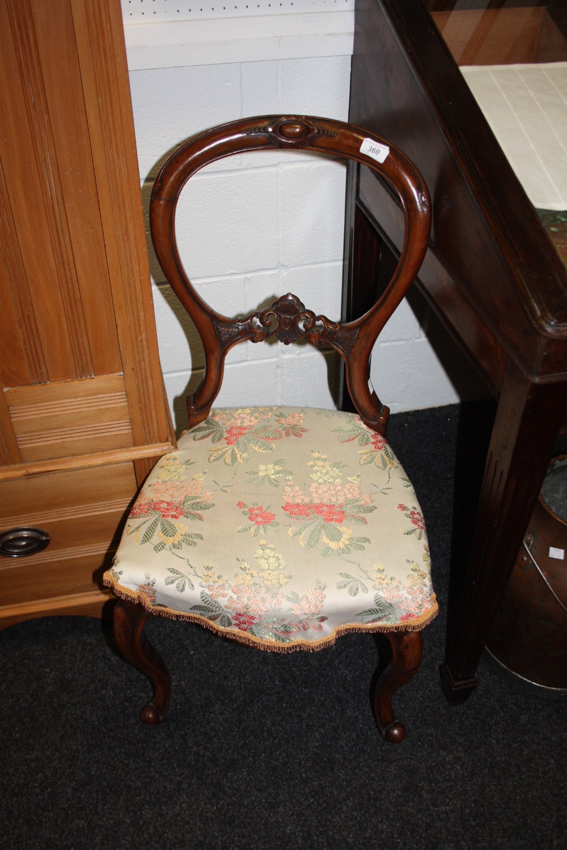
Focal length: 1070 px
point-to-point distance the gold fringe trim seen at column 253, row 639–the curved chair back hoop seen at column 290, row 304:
0.49 metres
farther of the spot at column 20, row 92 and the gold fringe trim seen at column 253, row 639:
the gold fringe trim seen at column 253, row 639
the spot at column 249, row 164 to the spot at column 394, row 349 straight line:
0.57 metres
